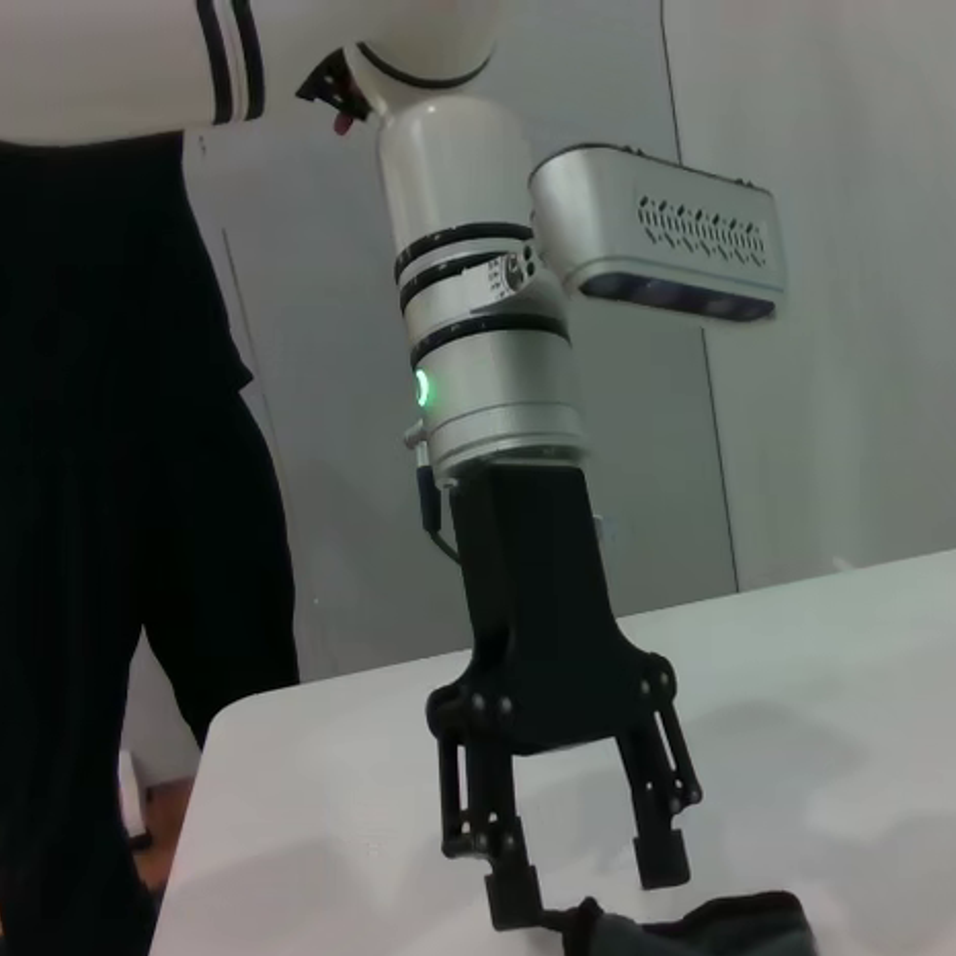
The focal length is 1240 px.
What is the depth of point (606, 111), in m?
2.071
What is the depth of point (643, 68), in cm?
207.6
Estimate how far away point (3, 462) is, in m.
1.182
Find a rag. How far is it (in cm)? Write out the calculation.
Position in the image: (692, 946)
Endpoints: (565, 937), (813, 937)
Apparent span = 813 - 565 = 248 px
Physical span ≈ 8.8 cm
Distance = focal length × physical span / apparent span = 1240 × 8.8 / 248 = 44.0 cm
